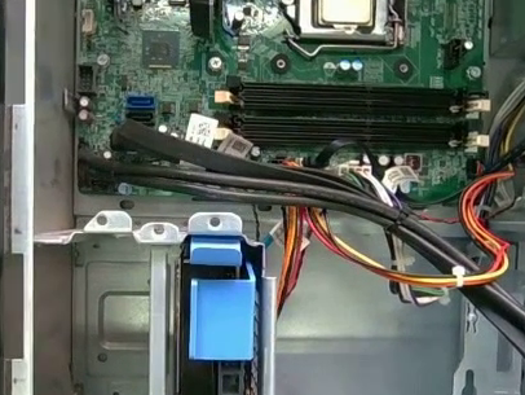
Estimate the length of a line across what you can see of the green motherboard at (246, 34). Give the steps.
Actual size ≈ 24.7 cm
Edge pixels: (78, 34), (484, 34)
Size in the image = 484 − 78 = 406 px
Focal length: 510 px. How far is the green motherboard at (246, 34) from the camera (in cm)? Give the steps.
Distance from the camera = focal length × actual size / size in the image = 510 × 24.7 / 406 = 31.0 cm
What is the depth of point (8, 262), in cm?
15.2
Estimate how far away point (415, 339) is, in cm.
33.2
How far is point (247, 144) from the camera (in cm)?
24.8
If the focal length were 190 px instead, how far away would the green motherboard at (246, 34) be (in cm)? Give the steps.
Distance from the camera = focal length × actual size / size in the image = 190 × 24.7 / 406 = 11.6 cm
